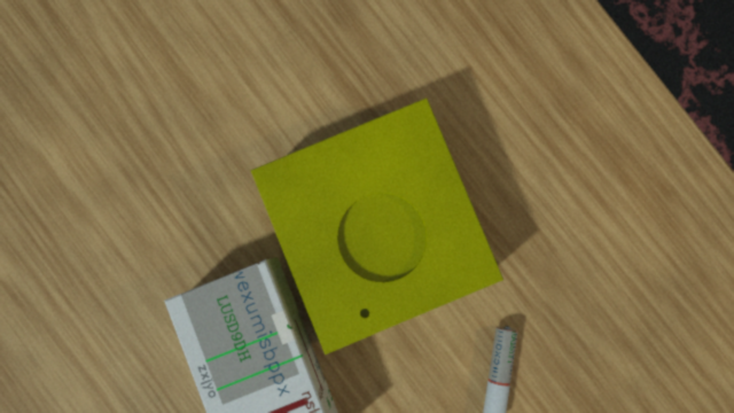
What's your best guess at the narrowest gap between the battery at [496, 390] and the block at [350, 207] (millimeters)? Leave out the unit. 24
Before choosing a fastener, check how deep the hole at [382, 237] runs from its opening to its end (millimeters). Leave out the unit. 4
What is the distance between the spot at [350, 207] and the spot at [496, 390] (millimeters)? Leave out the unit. 112
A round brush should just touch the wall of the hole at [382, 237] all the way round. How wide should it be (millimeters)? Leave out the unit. 40
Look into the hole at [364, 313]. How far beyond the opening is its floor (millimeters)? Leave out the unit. 4
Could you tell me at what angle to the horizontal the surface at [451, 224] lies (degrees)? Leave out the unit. 0
